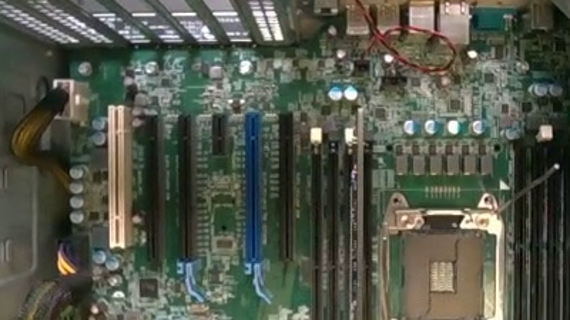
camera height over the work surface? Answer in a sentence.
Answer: It's 13.8 inches up.
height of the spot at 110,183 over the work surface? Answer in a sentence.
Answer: Its height is 0.6 inches.
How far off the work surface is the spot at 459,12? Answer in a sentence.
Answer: Its height is 1.5 inches.
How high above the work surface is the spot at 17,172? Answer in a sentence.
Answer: It's 1.9 inches up.
